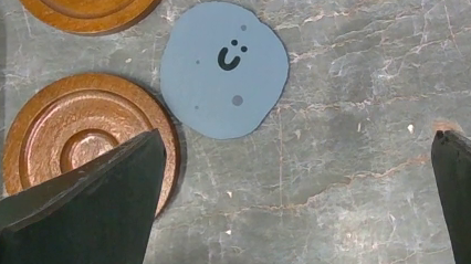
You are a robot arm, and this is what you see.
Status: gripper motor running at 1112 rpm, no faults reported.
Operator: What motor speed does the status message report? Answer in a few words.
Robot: 1112 rpm
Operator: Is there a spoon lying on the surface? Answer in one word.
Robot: No
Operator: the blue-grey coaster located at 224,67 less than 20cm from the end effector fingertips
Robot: Yep
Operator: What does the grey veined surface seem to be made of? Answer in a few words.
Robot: Marble or similar stone
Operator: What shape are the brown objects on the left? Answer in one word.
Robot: Round
